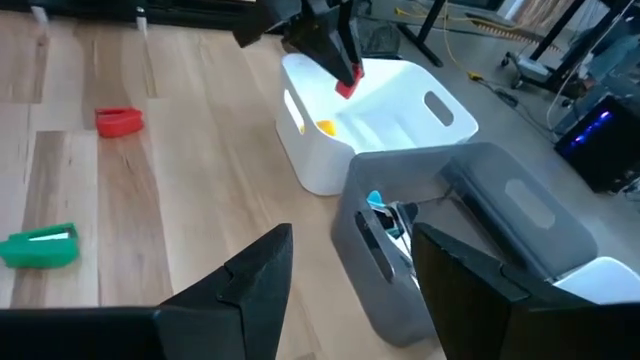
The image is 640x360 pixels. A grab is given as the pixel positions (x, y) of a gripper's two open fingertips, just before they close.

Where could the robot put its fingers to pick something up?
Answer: [[80, 117], [156, 130]]

